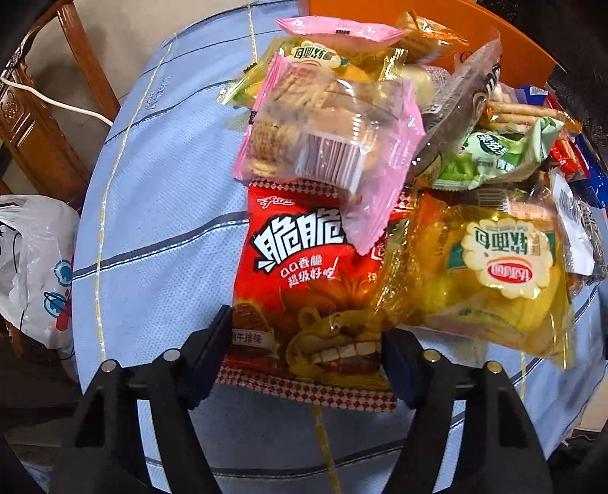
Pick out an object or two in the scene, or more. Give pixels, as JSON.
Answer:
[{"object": "yellow bread pack", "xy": [483, 274]}]

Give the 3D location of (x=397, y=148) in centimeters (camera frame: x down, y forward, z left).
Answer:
(-3.7, 7.2, -3.4)

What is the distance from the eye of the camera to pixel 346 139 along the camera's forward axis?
0.075m

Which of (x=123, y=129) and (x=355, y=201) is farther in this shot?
(x=123, y=129)

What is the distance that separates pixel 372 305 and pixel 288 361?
43mm

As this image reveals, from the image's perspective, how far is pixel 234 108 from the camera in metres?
0.169

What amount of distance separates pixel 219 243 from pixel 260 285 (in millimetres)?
49

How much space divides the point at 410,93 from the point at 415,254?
0.221 ft

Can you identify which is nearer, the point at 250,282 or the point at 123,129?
the point at 250,282

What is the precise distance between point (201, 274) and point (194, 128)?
0.425 feet

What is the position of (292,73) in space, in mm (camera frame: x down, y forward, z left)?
(-90, 94, 4)

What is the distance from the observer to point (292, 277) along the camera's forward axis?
99 mm

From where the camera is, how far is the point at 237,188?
5.67 inches

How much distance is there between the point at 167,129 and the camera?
0.171m

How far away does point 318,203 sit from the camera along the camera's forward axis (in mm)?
106

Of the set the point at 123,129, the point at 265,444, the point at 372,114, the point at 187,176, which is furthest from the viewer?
the point at 123,129

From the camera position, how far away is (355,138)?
7.4 cm

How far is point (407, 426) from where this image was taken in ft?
0.313
